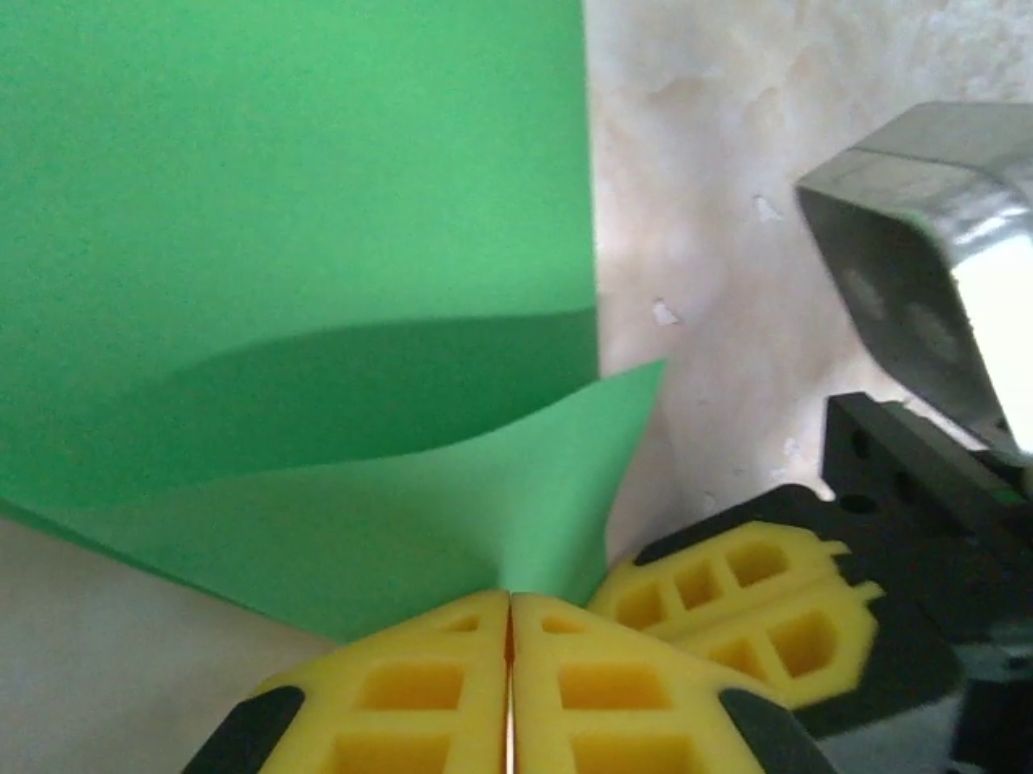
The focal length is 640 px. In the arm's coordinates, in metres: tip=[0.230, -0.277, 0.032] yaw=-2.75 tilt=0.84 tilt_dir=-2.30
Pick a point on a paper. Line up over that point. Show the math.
Paper: at (296, 224)
Where the gripper would land: (439, 589)
Error right in the image ≈ -0.023 m
Error up in the image ≈ 0.057 m
Image right, in the arm's axes = (cos(yaw), sin(yaw)) = (cos(-2.75), sin(-2.75)) = (-0.924, -0.382)
Image up, in the arm's axes = (-sin(yaw), cos(yaw)) = (0.382, -0.924)
Move = error right · image right + error up · image up = -0.023 · (-0.924, -0.382) + 0.057 · (0.382, -0.924) = (0.043, -0.044) m
Target = tip + move = (0.230, -0.277) + (0.043, -0.044) = (0.273, -0.321) m
Length of the move = √(0.043² + (-0.044)²) = 0.062 m
Lined up before moving (within 0.02 m)? 0.062 ≥ 0.02, so no
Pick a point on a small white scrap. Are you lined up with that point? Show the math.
Small white scrap: at (665, 315)
Where the gripper would land: (439, 589)
Error right in the image ≈ 0.062 m
Error up in the image ≈ 0.046 m
Image right, in the arm's axes = (cos(yaw), sin(yaw)) = (cos(-2.75), sin(-2.75)) = (-0.924, -0.382)
Image up, in the arm's axes = (-sin(yaw), cos(yaw)) = (0.382, -0.924)
Move = error right · image right + error up · image up = 0.062 · (-0.924, -0.382) + 0.046 · (0.382, -0.924) = (-0.040, -0.066) m
Target = tip + move = (0.230, -0.277) + (-0.040, -0.066) = (0.190, -0.343) m
Length of the move = √((-0.040)² + (-0.066)²) = 0.077 m
Lined up (within 0.02 m)? 0.077 ≥ 0.02, so no
